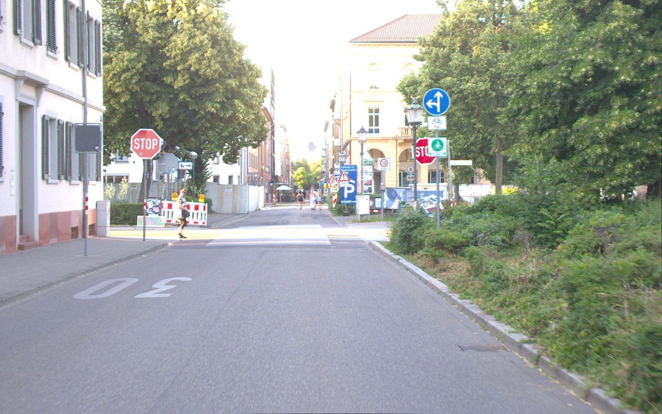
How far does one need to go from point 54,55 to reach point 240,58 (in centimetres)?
2281

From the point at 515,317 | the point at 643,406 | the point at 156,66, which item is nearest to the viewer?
the point at 643,406

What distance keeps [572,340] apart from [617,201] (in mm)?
14291

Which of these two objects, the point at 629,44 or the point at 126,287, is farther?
the point at 629,44

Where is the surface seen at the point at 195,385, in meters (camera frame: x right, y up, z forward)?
(-1.06, -1.44, 9.42)

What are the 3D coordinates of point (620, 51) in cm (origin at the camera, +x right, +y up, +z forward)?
(616, 317, 2498)

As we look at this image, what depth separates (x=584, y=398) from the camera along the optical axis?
29.6 feet

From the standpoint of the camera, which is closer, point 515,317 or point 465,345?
point 465,345

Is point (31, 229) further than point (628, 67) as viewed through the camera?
Yes

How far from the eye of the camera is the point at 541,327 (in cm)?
1171

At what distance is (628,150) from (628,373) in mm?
15751

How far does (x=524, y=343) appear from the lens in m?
11.8

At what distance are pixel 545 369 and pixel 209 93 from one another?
43.9 m

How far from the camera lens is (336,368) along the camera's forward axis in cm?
1062

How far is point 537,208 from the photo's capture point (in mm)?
22116

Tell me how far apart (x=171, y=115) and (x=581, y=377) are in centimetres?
4716

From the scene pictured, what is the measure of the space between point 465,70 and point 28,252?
42.0m

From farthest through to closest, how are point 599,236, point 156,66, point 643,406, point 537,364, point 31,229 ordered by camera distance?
1. point 156,66
2. point 31,229
3. point 599,236
4. point 537,364
5. point 643,406

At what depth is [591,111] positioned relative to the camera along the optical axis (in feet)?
86.1

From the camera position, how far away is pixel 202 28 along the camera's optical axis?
52.2m

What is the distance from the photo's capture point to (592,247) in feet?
62.6

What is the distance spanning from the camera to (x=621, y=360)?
9063 mm

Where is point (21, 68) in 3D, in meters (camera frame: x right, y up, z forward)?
(-7.03, 3.05, 27.05)
